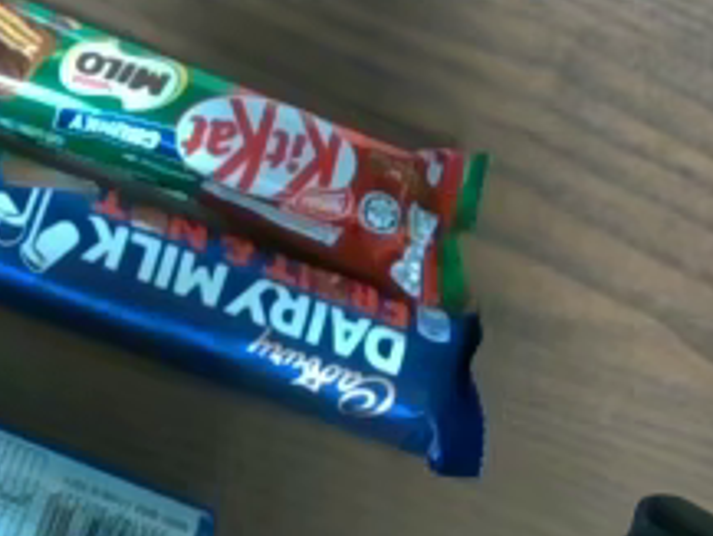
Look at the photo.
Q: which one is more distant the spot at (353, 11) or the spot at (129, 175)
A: the spot at (353, 11)
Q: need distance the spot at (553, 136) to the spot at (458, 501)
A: ~9.4 cm
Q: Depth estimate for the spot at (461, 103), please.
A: ~27.7 cm
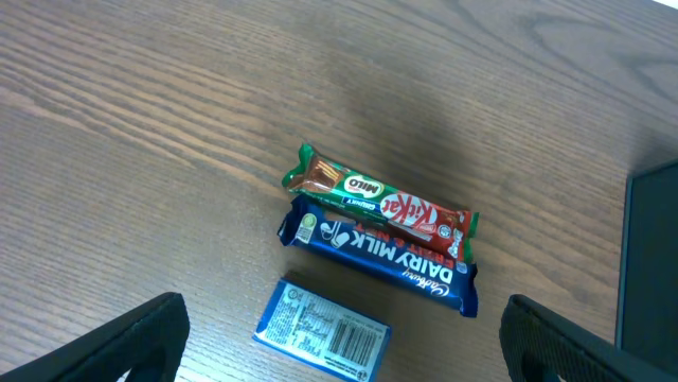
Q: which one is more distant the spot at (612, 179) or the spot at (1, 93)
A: the spot at (612, 179)
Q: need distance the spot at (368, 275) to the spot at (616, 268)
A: ~20.0 cm
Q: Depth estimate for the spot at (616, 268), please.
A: ~26.8 cm
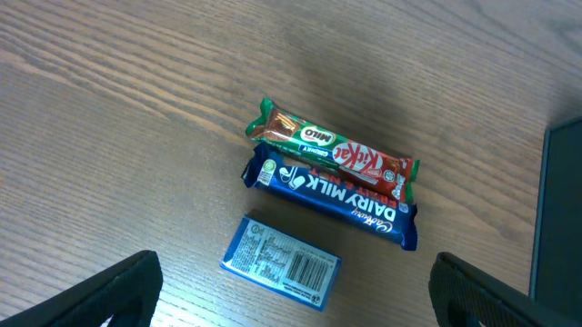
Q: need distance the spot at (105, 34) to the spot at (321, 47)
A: ~19.1 cm
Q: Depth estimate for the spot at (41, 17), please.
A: ~24.9 cm
